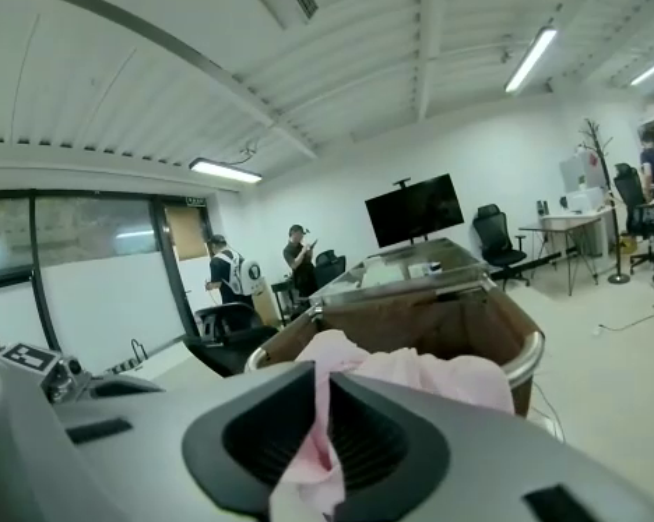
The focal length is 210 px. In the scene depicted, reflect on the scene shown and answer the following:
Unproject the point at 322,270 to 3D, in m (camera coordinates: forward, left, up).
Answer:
(2.296, 0.053, -0.100)

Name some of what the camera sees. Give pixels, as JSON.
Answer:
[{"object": "garment", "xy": [435, 374]}]

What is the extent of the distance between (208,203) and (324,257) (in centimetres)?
245.5

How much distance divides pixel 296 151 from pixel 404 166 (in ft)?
5.81

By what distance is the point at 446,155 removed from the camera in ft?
9.18

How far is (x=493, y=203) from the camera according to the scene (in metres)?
2.67

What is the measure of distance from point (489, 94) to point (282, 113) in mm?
3243

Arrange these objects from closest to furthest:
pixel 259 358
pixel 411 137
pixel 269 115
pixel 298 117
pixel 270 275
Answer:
pixel 259 358
pixel 269 115
pixel 298 117
pixel 411 137
pixel 270 275

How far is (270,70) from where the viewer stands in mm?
1487

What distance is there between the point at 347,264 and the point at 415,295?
10.220ft

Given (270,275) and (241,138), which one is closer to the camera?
(241,138)

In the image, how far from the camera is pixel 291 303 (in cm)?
352.1

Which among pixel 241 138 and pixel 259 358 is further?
pixel 241 138

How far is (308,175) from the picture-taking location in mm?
3513

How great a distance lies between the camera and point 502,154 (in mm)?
2496

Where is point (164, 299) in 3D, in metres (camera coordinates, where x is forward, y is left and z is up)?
(2.466, 2.255, -0.548)

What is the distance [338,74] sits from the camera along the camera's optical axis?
1766mm

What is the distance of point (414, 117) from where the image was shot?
280.9 cm
